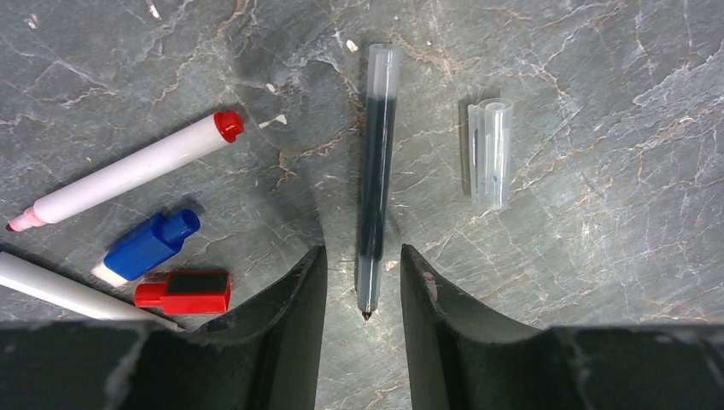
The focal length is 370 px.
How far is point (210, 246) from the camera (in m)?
0.142
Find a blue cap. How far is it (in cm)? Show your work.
Location: (147, 245)
Edge pixels: (100, 278), (195, 214)
Size in pixels = sqrt((195 - 100)^2 + (278 - 214)^2) = 115 px
Actual size: about 4.1 cm
Depth = focal length * actual size / size in pixels = 370 * 4.1 / 115 = 13.2 cm
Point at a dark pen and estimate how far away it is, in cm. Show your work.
Location: (376, 162)
Edge pixels: (361, 180), (389, 182)
Size in pixels = sqrt((389 - 361)^2 + (182 - 180)^2) = 28 px
Actual size: about 1.0 cm
Depth = focal length * actual size / size in pixels = 370 * 1.0 / 28 = 13.2 cm
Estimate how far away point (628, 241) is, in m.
0.176
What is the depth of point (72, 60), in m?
0.100
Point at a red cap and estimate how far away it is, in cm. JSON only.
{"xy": [183, 290], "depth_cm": 14.0}
